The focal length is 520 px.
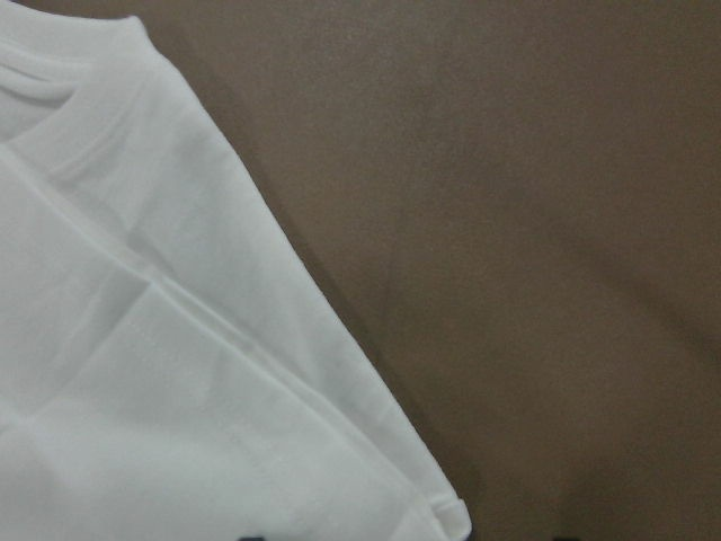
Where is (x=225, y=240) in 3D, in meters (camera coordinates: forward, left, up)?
(0.175, 0.046, 0.009)

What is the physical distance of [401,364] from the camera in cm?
15.9

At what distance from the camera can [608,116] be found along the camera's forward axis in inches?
6.26

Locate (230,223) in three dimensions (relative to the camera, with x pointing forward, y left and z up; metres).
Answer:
(0.175, 0.044, 0.015)

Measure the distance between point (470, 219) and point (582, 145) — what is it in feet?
0.13

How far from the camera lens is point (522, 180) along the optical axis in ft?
0.53

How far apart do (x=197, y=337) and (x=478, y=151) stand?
4.27 inches

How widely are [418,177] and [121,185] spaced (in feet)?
0.35

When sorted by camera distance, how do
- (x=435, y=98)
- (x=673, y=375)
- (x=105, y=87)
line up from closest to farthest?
(x=673, y=375), (x=435, y=98), (x=105, y=87)

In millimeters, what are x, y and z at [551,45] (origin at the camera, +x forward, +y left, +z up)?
(166, -61, 71)

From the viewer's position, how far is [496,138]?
0.17 m

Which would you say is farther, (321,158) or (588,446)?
(321,158)

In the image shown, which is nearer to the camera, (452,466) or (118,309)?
(452,466)

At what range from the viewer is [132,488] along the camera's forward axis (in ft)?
0.54

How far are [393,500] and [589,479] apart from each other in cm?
5.5

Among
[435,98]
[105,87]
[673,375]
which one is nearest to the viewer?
[673,375]

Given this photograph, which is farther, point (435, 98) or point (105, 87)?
point (105, 87)

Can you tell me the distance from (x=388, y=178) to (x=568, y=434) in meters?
0.09

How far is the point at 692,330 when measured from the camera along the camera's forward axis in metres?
0.14

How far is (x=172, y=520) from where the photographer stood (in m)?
0.16

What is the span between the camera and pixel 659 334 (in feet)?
0.48

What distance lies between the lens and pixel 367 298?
16.5 centimetres
